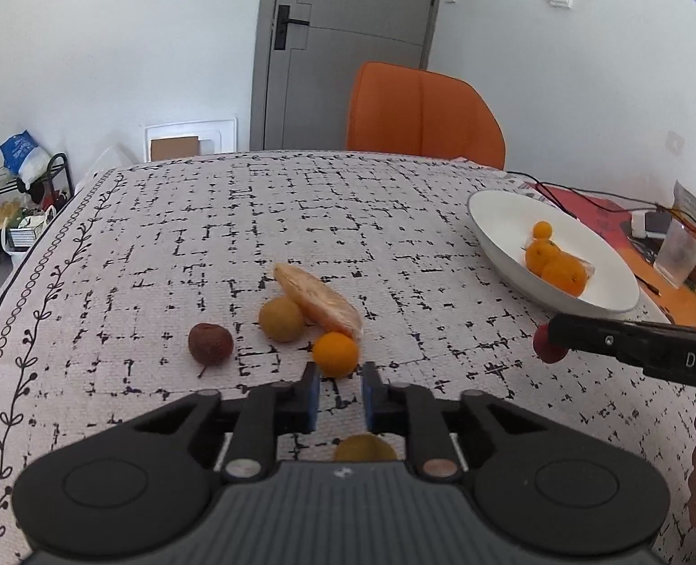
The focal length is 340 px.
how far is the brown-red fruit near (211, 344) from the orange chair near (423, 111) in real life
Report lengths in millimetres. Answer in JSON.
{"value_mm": 809}
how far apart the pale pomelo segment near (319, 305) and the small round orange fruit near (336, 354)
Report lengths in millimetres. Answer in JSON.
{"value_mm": 29}
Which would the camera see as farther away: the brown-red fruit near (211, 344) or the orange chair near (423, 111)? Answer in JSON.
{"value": "orange chair"}
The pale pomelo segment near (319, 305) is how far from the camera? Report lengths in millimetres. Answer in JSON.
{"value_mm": 184}
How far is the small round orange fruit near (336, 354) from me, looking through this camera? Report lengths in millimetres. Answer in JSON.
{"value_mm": 170}
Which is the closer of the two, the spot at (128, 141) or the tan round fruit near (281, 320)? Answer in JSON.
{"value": "tan round fruit near (281, 320)"}
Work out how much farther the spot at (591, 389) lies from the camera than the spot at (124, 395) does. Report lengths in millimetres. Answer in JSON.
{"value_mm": 46}
